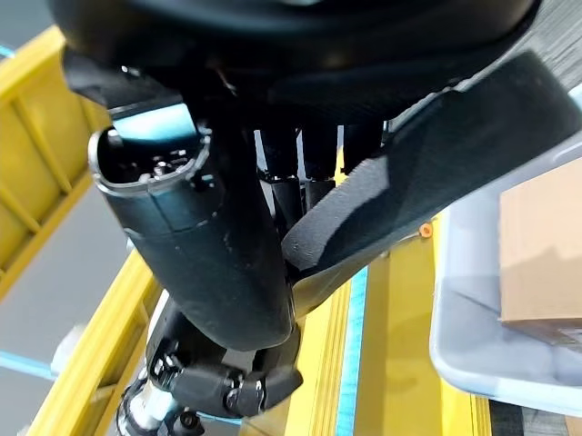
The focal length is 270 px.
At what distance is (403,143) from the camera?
0.06 m

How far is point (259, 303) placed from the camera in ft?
0.24

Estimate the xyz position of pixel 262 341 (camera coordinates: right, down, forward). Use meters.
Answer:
(-0.008, 0.035, 0.082)

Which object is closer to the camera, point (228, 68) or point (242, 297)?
point (228, 68)

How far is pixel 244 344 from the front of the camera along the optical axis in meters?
0.08

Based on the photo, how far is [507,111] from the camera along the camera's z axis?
2.18 inches

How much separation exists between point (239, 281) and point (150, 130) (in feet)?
0.12

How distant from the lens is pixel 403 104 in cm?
6.2

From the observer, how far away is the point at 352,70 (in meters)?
0.05

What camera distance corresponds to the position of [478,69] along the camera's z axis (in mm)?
54

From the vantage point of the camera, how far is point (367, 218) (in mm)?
70

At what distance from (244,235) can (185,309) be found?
0.090ft

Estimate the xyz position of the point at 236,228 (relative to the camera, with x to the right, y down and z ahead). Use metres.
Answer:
(-0.011, 0.001, 0.059)

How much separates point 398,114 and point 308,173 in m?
0.06

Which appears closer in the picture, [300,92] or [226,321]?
[300,92]

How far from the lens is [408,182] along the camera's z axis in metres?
0.07

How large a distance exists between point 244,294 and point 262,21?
0.06 m

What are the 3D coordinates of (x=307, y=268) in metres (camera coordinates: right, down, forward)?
(0.005, 0.012, 0.076)

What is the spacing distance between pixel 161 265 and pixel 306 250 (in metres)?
0.04

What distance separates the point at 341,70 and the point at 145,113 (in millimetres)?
36
